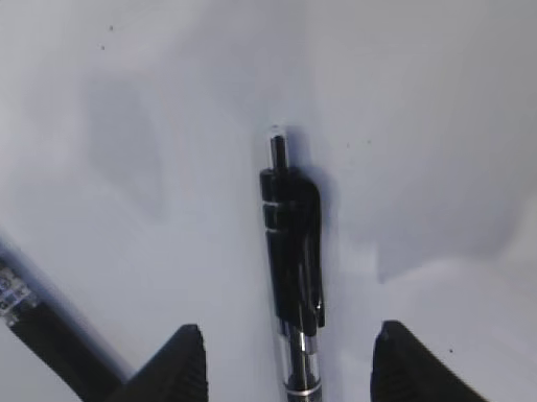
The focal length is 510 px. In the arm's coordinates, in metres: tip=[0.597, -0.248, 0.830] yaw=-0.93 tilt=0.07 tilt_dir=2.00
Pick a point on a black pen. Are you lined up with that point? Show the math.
Black pen: at (292, 201)
Where the gripper would land: (289, 289)
Gap right in the image ≈ 0.001 m
Gap up in the image ≈ 0.024 m
Image right, in the arm's axes = (cos(yaw), sin(yaw)) = (cos(-0.93), sin(-0.93)) = (0.598, -0.802)
Image up, in the arm's axes = (-sin(yaw), cos(yaw)) = (0.802, 0.598)
Move = gap right × image right + gap up × image up = 0.001 × (0.598, -0.802) + 0.024 × (0.802, 0.598) = (0.020, 0.014) m
Target = tip + move = (0.597, -0.248) + (0.020, 0.014) = (0.617, -0.234) m
Length of the move = √(0.020² + 0.014²) = 0.024 m
Lined up (within 0.02 m)? 0.024 ≥ 0.02, so no
